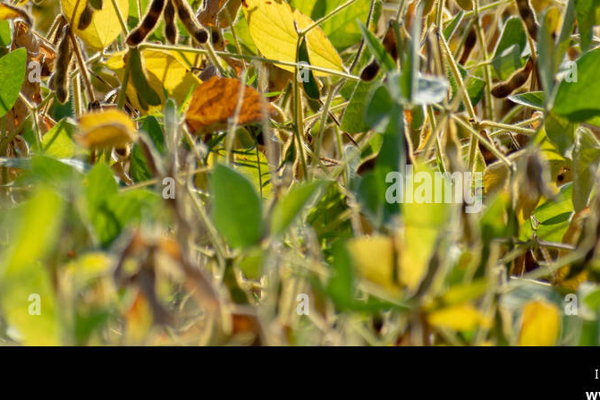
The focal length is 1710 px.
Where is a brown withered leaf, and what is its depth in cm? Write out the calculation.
Location: (226, 106)
Endpoints: (186, 111), (269, 103)
Size in pixels = √((269 − 186)² + (111 − 103)²) = 83 px
True size ≈ 4.1 cm
Depth = focal length × true size ÷ size in pixels = 1710 × 4.1 ÷ 83 = 84.5 cm
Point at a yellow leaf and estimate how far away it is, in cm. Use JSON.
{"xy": [285, 31], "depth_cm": 87.0}
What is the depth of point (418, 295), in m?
0.69
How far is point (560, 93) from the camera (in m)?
0.81
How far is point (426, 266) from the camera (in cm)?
70.4
